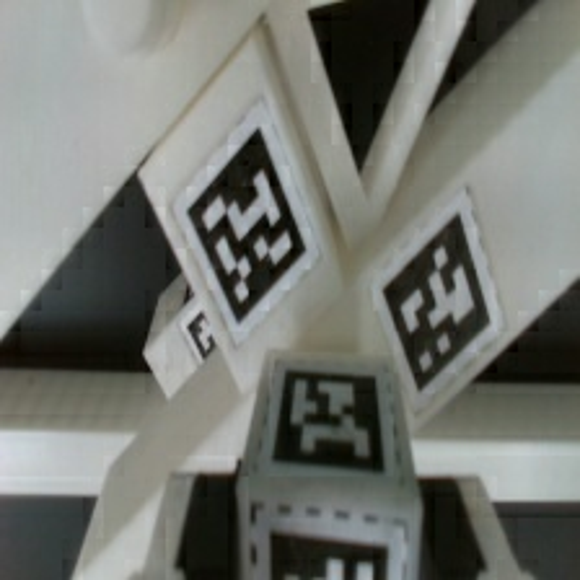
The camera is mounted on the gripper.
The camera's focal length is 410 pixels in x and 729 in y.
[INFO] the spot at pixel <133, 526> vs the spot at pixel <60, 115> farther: the spot at pixel <133, 526>
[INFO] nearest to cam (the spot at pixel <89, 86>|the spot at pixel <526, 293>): the spot at pixel <89, 86>
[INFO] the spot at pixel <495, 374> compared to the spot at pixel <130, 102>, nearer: the spot at pixel <130, 102>
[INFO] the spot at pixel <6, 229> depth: 4 inches
